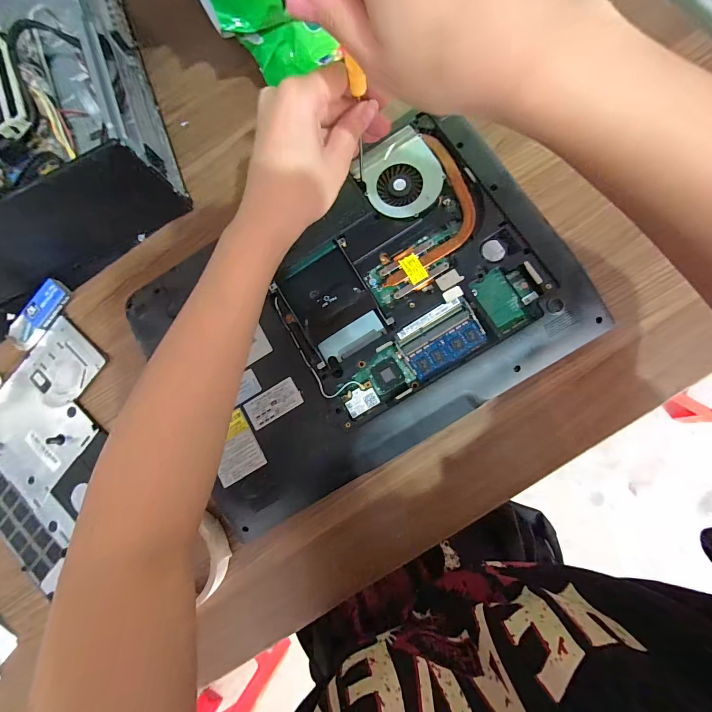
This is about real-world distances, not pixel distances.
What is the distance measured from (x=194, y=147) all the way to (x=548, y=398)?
46.0cm

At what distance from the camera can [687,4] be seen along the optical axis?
0.318 metres

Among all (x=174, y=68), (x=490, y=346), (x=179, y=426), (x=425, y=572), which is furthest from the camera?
(x=174, y=68)

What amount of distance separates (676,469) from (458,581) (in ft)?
3.324

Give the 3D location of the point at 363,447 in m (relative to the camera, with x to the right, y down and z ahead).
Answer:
(0.006, 0.079, 0.281)

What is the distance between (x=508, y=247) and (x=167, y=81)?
0.445 m

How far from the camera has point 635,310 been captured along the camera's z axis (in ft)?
0.943

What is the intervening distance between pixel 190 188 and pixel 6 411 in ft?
1.084

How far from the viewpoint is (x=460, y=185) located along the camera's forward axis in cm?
29.5

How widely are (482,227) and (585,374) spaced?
0.160 metres

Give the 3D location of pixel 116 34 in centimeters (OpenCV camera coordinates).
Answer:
(-24.9, -33.3, 33.6)

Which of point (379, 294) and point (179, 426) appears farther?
point (379, 294)

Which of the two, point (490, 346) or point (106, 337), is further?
point (106, 337)

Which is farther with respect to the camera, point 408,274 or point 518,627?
point 408,274

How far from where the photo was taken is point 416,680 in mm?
200

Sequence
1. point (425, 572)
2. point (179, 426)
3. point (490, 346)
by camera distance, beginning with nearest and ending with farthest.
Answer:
1. point (179, 426)
2. point (490, 346)
3. point (425, 572)

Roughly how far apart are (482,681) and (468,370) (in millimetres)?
209

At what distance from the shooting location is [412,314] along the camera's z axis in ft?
0.940

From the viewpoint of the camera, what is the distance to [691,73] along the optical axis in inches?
5.00

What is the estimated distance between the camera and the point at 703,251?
0.509 feet

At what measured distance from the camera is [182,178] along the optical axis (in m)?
0.370

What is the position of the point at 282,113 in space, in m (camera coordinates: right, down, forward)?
(-0.042, -0.139, 0.186)

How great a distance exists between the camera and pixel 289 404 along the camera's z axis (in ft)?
0.939
